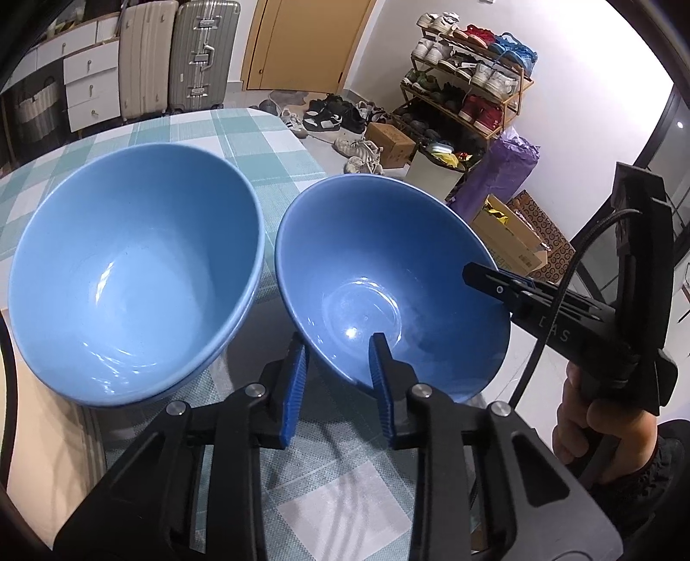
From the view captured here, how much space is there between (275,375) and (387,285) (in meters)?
0.147

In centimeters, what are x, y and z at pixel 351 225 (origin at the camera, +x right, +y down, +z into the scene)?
(1.1, -3.3, 20.0)

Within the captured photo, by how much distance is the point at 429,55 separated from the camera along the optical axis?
118.6 cm

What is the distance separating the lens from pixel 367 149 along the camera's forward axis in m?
1.364

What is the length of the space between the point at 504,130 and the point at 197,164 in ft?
5.532

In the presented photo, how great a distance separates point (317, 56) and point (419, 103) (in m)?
1.183

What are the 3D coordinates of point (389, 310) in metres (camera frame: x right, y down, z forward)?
(0.043, 0.034, 0.210)

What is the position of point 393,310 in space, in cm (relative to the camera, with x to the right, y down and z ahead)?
(4.6, 3.3, 21.1)

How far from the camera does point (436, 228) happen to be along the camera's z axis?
212mm

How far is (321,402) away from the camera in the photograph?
189mm

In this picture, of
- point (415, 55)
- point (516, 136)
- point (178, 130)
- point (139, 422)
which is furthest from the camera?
point (415, 55)

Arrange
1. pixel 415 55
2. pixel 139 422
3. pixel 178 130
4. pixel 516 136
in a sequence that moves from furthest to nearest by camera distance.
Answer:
pixel 415 55 → pixel 516 136 → pixel 178 130 → pixel 139 422

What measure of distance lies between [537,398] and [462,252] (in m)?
1.246

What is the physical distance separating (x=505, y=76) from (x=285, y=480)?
173.7 centimetres

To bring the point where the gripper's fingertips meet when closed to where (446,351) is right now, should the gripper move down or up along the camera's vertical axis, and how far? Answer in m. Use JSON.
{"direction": "down", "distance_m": 0.027}

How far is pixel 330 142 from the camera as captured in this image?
1.506 m

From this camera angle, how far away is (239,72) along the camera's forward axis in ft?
5.634

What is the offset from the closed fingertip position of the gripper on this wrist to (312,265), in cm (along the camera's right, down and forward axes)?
(-1.7, -3.7, 5.0)

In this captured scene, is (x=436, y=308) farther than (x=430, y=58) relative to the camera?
No

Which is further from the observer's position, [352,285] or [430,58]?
[430,58]

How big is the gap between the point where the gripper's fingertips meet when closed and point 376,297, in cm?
8.8

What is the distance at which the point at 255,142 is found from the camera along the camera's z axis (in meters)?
0.375

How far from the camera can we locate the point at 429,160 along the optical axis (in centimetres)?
113.4

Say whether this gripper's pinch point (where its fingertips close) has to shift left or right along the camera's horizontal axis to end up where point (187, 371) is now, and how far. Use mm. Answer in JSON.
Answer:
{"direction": "left", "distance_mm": 61}

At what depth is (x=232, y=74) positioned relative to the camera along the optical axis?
1.684m

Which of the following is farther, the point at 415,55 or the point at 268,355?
the point at 415,55

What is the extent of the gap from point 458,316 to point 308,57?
271.3cm
